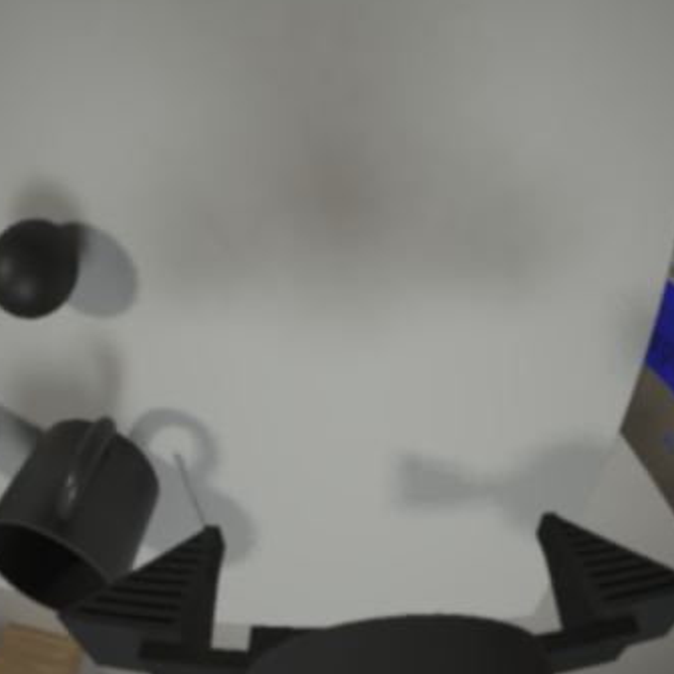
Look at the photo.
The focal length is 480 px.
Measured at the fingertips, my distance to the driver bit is 6.0 in.
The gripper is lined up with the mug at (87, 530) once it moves 5.0 in to the left and 1.5 in down.
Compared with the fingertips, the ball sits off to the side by 5.1 in to the left.
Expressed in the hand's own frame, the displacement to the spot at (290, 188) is 1.2 in to the left, 3.4 in up and 3.7 in forward.
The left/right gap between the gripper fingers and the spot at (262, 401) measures 2.0 in to the left.
